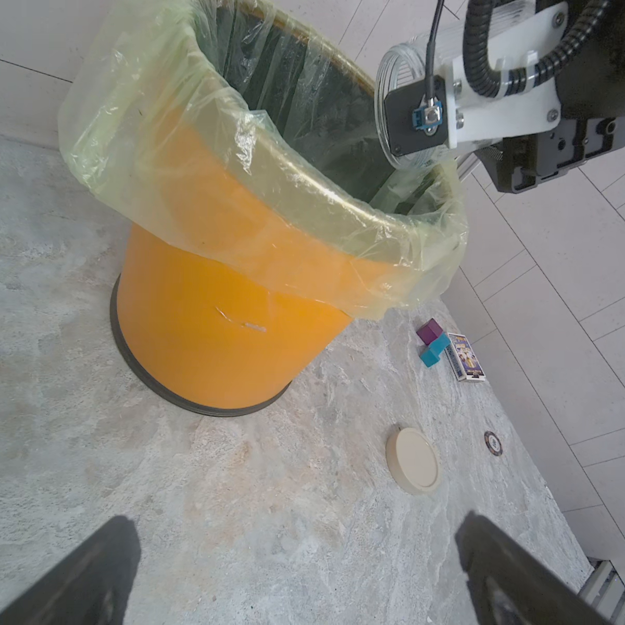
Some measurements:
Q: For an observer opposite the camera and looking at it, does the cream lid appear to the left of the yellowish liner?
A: yes
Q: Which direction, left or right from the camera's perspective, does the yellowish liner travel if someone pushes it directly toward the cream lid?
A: right
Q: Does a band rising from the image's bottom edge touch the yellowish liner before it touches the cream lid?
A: no
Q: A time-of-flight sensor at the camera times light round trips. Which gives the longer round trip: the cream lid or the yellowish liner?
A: the cream lid
